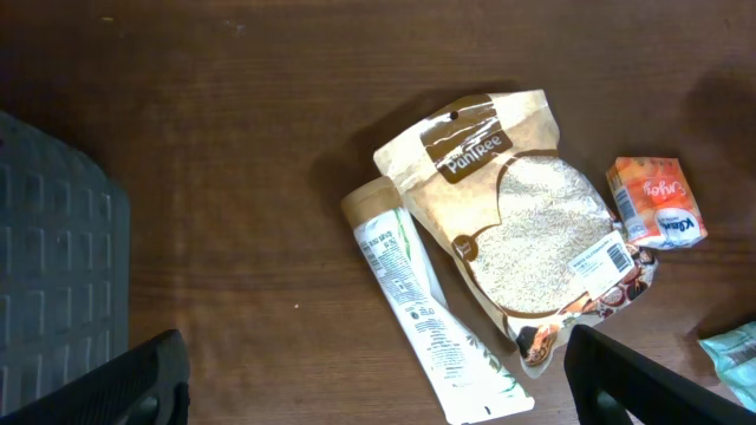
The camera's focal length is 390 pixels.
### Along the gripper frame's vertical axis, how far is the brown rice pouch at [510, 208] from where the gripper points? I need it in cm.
Down 6.9 centimeters.

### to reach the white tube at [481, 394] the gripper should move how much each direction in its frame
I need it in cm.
Right 8.2 centimeters, down 18.9 centimeters, forward 13.7 centimeters.

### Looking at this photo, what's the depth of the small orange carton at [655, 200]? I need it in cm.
31.2 centimeters.

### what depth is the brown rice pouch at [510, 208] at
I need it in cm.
33.0 centimeters.

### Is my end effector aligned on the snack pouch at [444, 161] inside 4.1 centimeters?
Nope.

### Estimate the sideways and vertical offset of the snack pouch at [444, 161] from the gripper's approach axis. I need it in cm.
Right 5.8 centimeters, down 3.5 centimeters.

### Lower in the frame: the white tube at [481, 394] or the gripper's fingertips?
The white tube at [481, 394].

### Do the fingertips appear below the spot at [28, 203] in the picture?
Yep.

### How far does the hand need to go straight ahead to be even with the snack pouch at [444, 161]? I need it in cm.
25.3 centimeters.

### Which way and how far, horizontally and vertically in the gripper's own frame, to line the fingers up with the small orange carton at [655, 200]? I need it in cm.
Right 22.7 centimeters, down 5.5 centimeters.

